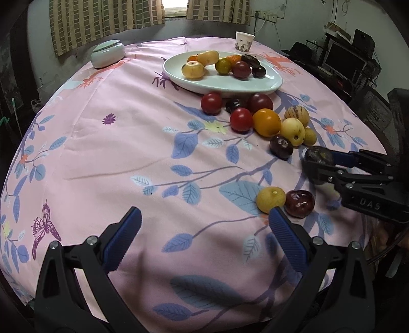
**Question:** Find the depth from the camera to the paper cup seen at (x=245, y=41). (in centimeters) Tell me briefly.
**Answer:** Depth: 42.4 cm.

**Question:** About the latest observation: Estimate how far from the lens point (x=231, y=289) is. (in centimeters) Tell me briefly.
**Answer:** 8.4 cm or so.

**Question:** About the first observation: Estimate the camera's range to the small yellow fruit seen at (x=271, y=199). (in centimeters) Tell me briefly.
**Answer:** Around 12.4 cm.

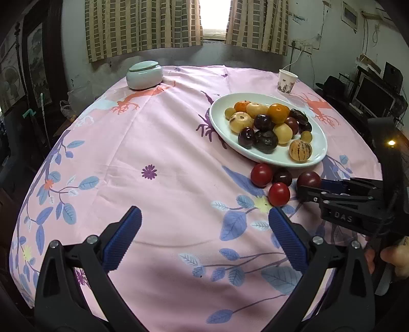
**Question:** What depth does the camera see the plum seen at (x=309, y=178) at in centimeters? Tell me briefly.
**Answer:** 18.7 cm.

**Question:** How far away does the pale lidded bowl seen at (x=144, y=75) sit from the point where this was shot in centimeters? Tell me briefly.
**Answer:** 43.7 cm from the camera.

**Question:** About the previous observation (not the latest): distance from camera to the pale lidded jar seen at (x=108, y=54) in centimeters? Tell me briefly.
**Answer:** Looks like 37.1 cm.

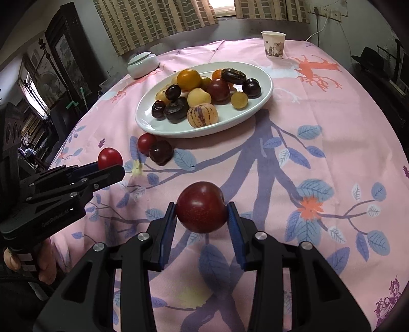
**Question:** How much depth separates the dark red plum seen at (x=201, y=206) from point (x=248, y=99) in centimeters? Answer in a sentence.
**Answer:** It's 13.5 cm farther away.

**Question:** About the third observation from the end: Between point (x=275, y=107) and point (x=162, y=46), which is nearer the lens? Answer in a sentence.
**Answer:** Point (x=275, y=107) is closer.

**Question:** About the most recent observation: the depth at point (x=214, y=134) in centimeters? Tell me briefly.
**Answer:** About 21.8 cm from the camera.

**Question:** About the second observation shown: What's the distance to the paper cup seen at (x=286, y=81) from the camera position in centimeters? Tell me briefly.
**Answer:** About 43.5 cm.

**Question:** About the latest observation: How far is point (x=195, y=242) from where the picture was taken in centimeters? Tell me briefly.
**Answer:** Estimated at 14.2 cm.

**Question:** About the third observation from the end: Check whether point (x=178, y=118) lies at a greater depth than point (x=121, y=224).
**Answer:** yes

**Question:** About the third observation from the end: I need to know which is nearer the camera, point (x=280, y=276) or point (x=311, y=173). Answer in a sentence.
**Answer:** Point (x=280, y=276) is closer to the camera.

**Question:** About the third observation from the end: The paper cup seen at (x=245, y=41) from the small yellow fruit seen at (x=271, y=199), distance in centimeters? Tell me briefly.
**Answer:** 55.8 cm

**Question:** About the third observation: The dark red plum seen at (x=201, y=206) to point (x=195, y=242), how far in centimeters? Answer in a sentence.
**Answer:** It comes to 6.2 cm.

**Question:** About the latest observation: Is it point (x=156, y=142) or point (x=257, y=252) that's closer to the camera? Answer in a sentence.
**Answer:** That would be point (x=257, y=252).

